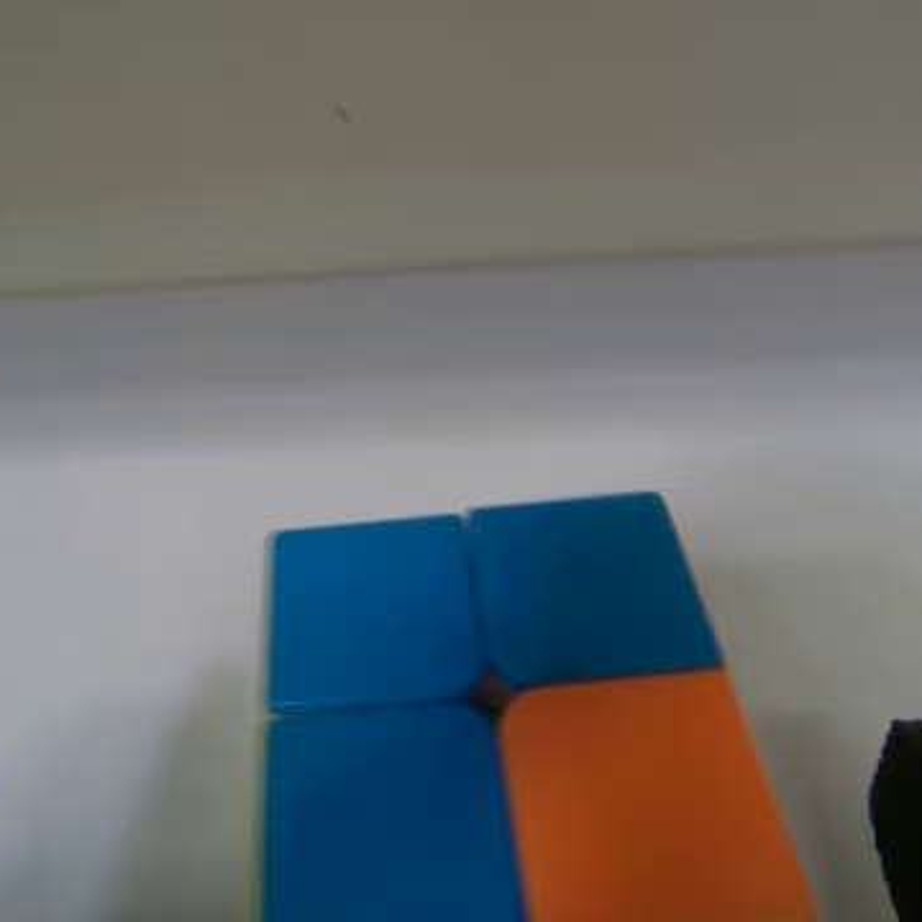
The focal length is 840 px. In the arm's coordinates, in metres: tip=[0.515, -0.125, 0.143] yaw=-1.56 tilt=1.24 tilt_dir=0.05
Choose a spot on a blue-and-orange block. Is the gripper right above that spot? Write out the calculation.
Blue-and-orange block: pixel (503, 705)
Going straight down, the gripper lands at: (385, 766)
Error right in the picture ≈ 0.014 m
Error up in the picture ≈ 0.004 m
Picture right, in the arm's axes = (cos(yaw), sin(yaw)) = (cos(-1.56), sin(-1.56)) = (0.011, -1.000)
Picture up, in the arm's axes = (-sin(yaw), cos(yaw)) = (1.000, 0.011)
Move = error right · picture right + error up · picture up = 0.014 · (0.011, -1.000) + 0.004 · (1.000, 0.011) = (0.004, -0.014) m
Goal = tip + move = (0.515, -0.125) + (0.004, -0.014) = (0.519, -0.139) m
Distance to move = √(0.004² + (-0.014)²) = 0.015 m
Lined up (within 0.02 m)? 0.015 < 0.02, so yes
